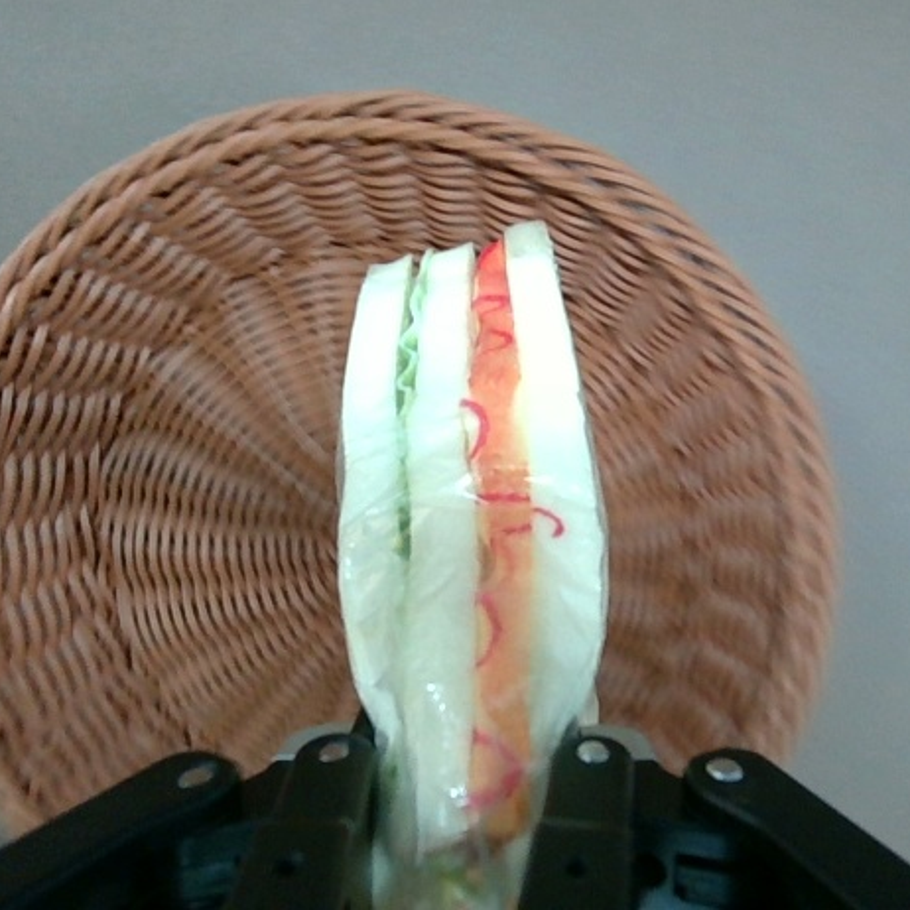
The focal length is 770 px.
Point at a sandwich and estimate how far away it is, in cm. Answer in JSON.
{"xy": [473, 558], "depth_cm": 13.4}
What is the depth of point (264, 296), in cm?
27.6
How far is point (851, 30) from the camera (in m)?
0.29
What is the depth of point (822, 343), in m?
0.30
